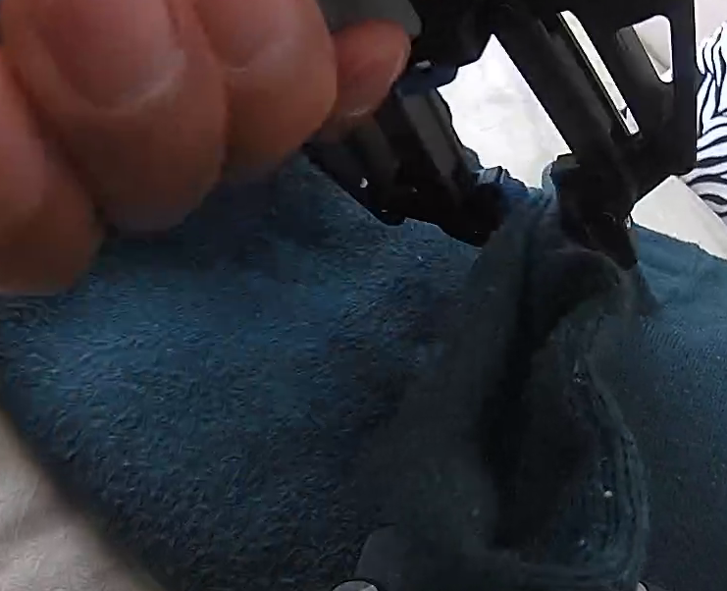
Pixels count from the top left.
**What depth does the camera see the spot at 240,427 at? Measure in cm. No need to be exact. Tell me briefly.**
Roughly 14 cm.

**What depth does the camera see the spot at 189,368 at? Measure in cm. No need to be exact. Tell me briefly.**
Roughly 15 cm.

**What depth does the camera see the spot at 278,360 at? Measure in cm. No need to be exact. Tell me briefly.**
Roughly 16 cm.

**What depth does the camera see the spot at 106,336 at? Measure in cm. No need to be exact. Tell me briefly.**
Roughly 15 cm.

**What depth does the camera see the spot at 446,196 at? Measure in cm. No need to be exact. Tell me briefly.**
Roughly 17 cm.

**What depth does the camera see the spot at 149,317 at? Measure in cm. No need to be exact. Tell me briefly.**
Roughly 16 cm.

